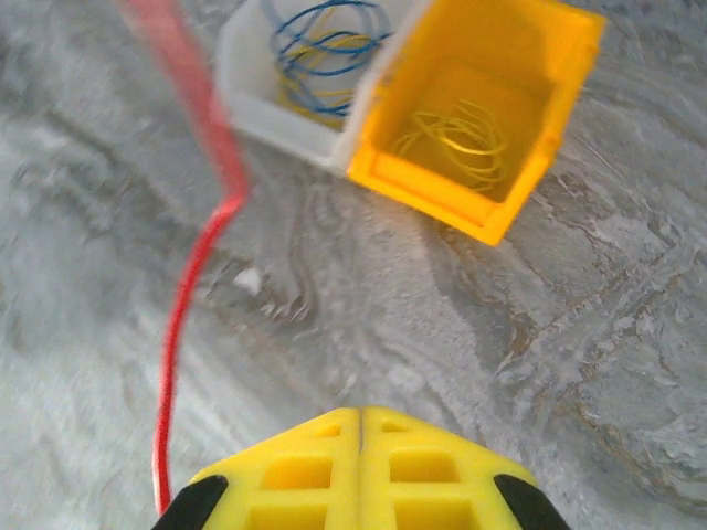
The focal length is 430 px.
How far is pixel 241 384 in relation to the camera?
293mm

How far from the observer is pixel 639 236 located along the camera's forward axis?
33.1cm

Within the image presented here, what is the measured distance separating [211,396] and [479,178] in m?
0.252

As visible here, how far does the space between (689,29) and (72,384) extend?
61.7 centimetres

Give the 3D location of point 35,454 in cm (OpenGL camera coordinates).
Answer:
(-20.7, -12.3, -27.8)

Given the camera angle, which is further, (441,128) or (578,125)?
(578,125)

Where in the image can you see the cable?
[192, 275]

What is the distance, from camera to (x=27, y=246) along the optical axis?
0.332 metres

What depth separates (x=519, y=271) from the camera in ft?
1.056

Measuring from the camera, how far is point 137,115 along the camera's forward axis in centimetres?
37.8

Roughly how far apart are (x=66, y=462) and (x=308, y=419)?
0.518 feet

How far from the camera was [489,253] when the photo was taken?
0.327 m

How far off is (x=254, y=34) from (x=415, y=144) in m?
0.149

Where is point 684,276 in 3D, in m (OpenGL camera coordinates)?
(0.246, -0.008, -0.319)

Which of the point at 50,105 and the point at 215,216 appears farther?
the point at 50,105

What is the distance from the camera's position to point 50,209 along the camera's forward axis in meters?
0.344

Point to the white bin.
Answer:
(249, 88)

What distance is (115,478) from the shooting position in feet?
0.893

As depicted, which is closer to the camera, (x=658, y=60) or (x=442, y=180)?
(x=442, y=180)
